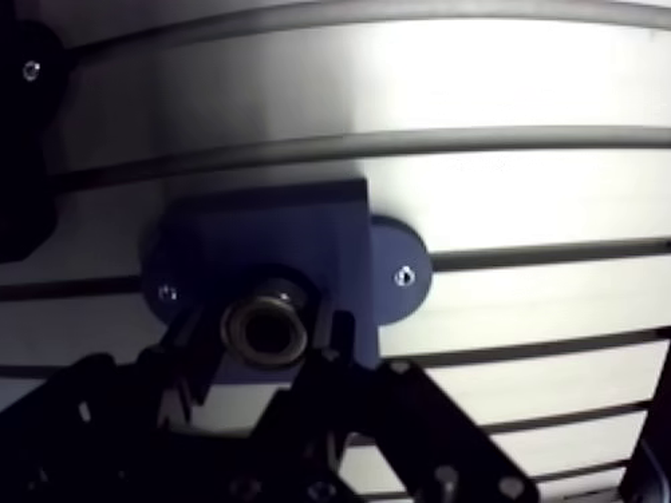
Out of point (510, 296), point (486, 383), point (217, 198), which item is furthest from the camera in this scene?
point (486, 383)

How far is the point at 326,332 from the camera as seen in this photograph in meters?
0.157

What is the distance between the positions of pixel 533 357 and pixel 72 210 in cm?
21.9

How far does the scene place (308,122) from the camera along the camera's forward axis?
0.596 feet

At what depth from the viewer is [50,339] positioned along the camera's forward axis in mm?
231

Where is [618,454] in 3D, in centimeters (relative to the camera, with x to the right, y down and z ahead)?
(16.7, 12.1, 25.4)

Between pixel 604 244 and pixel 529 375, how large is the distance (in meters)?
0.073

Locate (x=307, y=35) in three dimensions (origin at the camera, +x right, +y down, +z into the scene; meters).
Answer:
(-0.010, -0.075, 0.168)

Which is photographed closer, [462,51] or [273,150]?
[462,51]

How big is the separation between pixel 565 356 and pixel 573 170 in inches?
3.64

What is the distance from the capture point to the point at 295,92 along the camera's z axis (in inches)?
6.98

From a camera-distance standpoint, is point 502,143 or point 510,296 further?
point 510,296

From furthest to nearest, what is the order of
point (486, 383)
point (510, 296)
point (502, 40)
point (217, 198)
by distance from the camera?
point (486, 383)
point (510, 296)
point (217, 198)
point (502, 40)

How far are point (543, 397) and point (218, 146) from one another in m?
0.192

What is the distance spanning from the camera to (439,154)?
18.6 centimetres

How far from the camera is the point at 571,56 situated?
165mm

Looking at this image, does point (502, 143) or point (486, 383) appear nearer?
point (502, 143)

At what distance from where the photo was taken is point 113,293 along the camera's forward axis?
21.9 cm

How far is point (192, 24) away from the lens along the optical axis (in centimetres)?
17.3

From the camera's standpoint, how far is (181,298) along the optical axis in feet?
0.629

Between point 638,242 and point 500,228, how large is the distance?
71mm

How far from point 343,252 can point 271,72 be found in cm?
6.9

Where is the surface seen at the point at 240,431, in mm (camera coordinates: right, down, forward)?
(-48, 89, 241)
